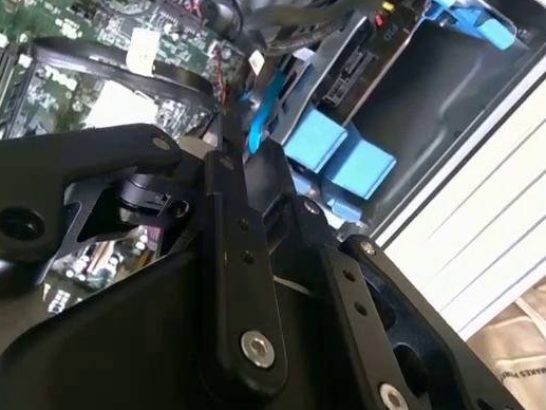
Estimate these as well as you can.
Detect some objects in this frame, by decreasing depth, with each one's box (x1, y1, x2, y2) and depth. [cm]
- blue cable: [248, 71, 286, 154], 24.3 cm
- black cable: [31, 37, 215, 109], 18.0 cm

